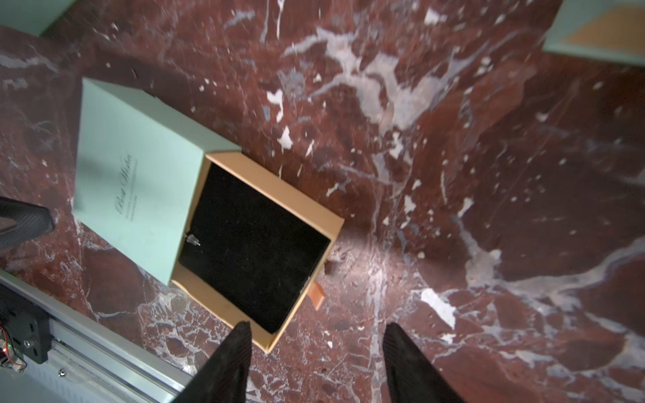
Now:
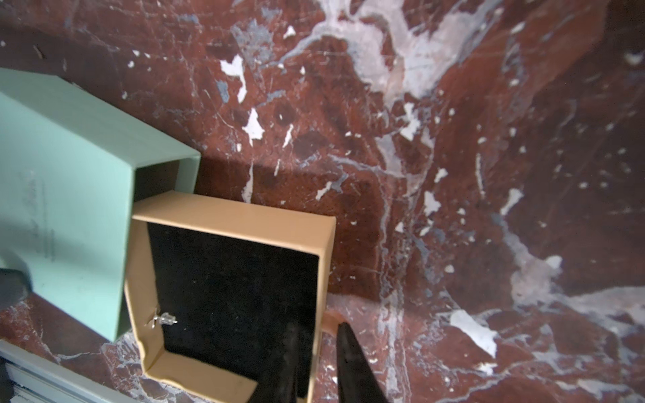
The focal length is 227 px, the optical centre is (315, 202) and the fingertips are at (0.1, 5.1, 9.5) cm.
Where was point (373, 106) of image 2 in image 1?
[371, 132]
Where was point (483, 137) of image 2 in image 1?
[446, 160]
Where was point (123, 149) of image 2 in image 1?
[197, 140]
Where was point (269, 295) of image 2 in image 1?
[278, 252]
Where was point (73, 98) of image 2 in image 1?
[157, 105]
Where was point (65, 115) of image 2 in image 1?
[155, 114]
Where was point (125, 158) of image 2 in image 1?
[199, 144]
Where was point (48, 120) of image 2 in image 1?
[144, 115]
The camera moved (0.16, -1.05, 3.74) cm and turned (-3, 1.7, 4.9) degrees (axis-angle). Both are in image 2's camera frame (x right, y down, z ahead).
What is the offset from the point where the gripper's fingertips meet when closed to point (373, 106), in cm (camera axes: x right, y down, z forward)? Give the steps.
Match in image 1: (371, 132)
Lens distortion: small
Without the rotation = (371, 132) rotated by (3, -1.7, -4.9) degrees = (358, 115)
Disparity in x = 358 - 373 = -15 px
Pixels from centre = 358 - 315 = 43 px
Depth = (focal length · move right - pixels from centre · move ahead) / disparity = (227 · 0.16 - 43 · 3.74) / (-15) = (36.32 - 160.82) / (-15) = -124.5 / (-15) = 8.3 cm
Right of the camera ≈ 2.2 cm
Down from the camera ≈ -3.3 cm
From the fingertips = (right, down, depth) - fingertips = (2.2, -3.3, 8.3) - (0.1, 5.1, 9.5) = (2.1, -8.4, -1.2) cm
Is that point where the fingertips would close? no
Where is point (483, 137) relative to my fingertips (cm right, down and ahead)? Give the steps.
Match in image 1: (446, 160)
Lens distortion: small
Without the rotation = (446, 160) rotated by (3, -1.7, -4.9) degrees = (434, 138)
Disparity in x = 434 - 483 = -49 px
Pixels from centre = 434 - 315 = 119 px
Depth = (focal length · move right - pixels from centre · move ahead) / disparity = (227 · 0.16 - 119 · 3.74) / (-49) = (36.32 - 445.06) / (-49) = -408.74 / (-49) = 8.3 cm
Right of the camera ≈ 6.2 cm
Down from the camera ≈ -2.2 cm
From the fingertips = (right, down, depth) - fingertips = (6.2, -2.2, 8.3) - (0.1, 5.1, 9.5) = (6.1, -7.3, -1.2) cm
Is that point where the fingertips would close? no
